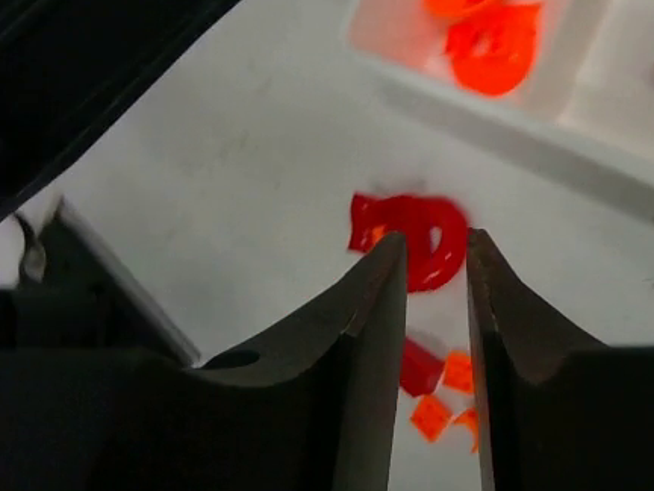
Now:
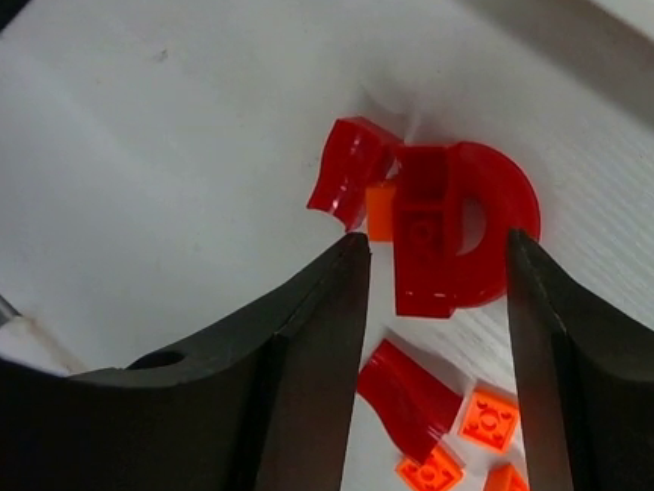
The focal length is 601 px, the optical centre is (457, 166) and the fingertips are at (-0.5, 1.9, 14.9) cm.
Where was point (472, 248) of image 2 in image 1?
[432, 256]
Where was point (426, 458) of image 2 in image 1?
[426, 408]
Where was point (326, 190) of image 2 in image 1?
[356, 236]
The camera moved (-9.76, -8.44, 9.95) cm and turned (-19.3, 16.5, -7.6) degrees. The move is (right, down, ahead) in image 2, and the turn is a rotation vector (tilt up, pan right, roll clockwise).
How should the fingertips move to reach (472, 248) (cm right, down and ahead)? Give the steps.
In image 1: (432, 256)
Lens distortion: small
Corrected for the turn = (432, 256) rotated by (19.3, -16.5, 7.6) degrees = (251, 33)
Disparity in x = 251 - 472 = -221 px
Pixels from centre = 251 - 457 = -206 px
Depth = (focal length * move right - pixels from centre * move ahead) / disparity = (601 * (-9.76) - (-206) * 9.95) / (-221) = (-5865.76 - (-2049.7)) / (-221) = -3816.06 / (-221) = 17.3 cm
Right of the camera = (x - centre x) * depth / focal length = (472 - 457) * 17.3 / 601 = 0.4 cm
Down from the camera = (y - centre y) * depth / focal length = (248 - 166) * 17.3 / 601 = 2.4 cm
Offset = (right, down, depth) - fingertips = (0.4, 2.4, 17.3) - (-0.5, 1.9, 14.9) = (0.9, 0.5, 2.4) cm
Between the fingers? no
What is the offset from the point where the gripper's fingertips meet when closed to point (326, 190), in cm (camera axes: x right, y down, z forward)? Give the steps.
In image 1: (356, 236)
Lens distortion: small
Corrected for the turn = (356, 236) rotated by (19.3, -16.5, 7.6) degrees = (162, -2)
Disparity in y = -2 - 190 = -192 px
Pixels from centre = -2 - 166 = -168 px
Depth = (focal length * move down - pixels from centre * move ahead) / disparity = (601 * (-8.44) - (-168) * 9.95) / (-192) = (-5072.44 - (-1671.6)) / (-192) = -3400.84 / (-192) = 17.7 cm
Right of the camera = (x - centre x) * depth / focal length = (326 - 457) * 17.7 / 601 = -3.9 cm
Down from the camera = (y - centre y) * depth / focal length = (190 - 166) * 17.7 / 601 = 0.7 cm
Offset = (right, down, depth) - fingertips = (-3.9, 0.7, 17.7) - (-0.5, 1.9, 14.9) = (-3.4, -1.2, 2.8) cm
Between the fingers? no
